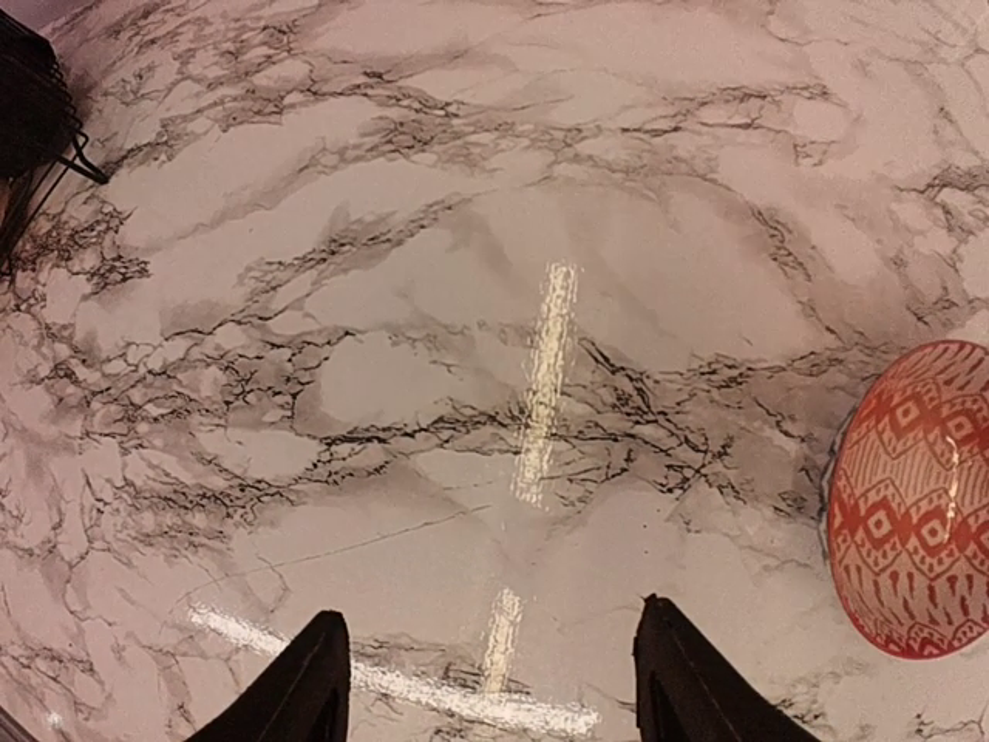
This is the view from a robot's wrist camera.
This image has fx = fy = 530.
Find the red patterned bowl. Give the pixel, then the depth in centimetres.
(x=920, y=501), 10cm
